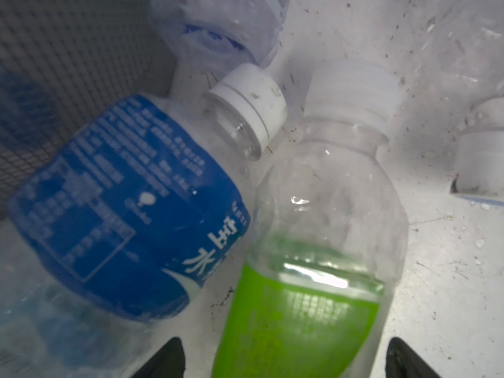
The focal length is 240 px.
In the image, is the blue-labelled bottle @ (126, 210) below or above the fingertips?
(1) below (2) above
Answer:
2
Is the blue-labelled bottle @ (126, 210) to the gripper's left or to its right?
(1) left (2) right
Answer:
1
